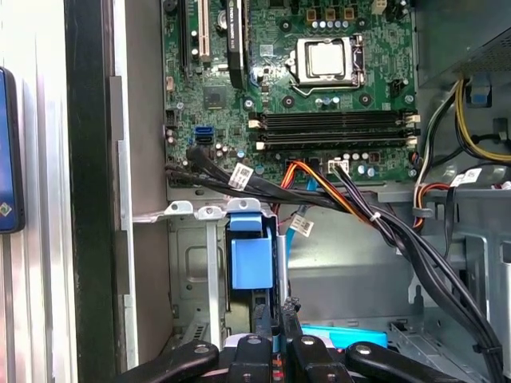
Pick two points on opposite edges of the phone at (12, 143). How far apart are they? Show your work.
Real span ≈ 15.9 cm
Opposite edges: (12, 74), (12, 232)
Span in pixels = 232 − 74 = 158 px
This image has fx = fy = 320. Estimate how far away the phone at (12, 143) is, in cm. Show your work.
Depth = focal length × real span ÷ span in pixels = 320 × 15.9 ÷ 158 = 32.2 cm
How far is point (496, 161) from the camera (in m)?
0.267
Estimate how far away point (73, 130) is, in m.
0.147
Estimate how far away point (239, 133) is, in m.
0.303
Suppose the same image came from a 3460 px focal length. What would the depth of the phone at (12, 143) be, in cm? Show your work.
Depth = focal length × real span ÷ span in pixels = 3460 × 15.9 ÷ 158 = 348.2 cm
